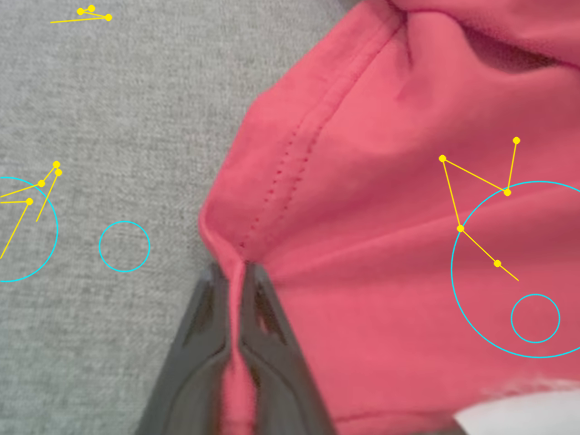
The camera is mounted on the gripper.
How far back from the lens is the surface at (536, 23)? 15.2 cm
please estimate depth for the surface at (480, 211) 11.8 cm
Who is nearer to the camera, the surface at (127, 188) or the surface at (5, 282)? the surface at (5, 282)
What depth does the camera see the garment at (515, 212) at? 11.9 cm
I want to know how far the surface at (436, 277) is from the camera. 11.0 cm
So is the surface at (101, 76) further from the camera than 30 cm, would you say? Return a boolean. false
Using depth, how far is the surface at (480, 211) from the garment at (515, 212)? 0.9 cm
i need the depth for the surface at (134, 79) 12.7 cm
